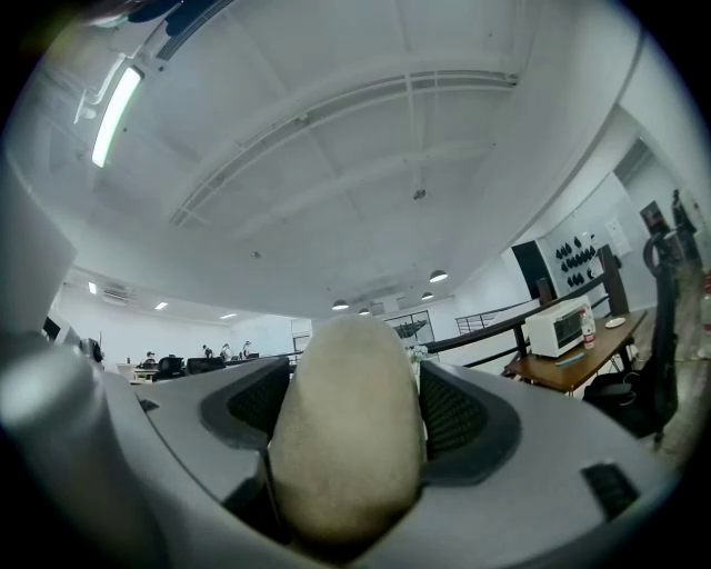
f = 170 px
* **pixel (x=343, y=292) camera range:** 6.10 m
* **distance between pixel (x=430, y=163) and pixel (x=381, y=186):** 0.89 m
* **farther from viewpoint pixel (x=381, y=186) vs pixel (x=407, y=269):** pixel (x=407, y=269)
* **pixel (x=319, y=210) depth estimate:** 2.88 m
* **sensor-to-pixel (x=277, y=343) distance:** 6.16 m
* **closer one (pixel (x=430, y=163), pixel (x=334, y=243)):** pixel (x=430, y=163)
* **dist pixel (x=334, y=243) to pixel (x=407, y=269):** 2.67 m
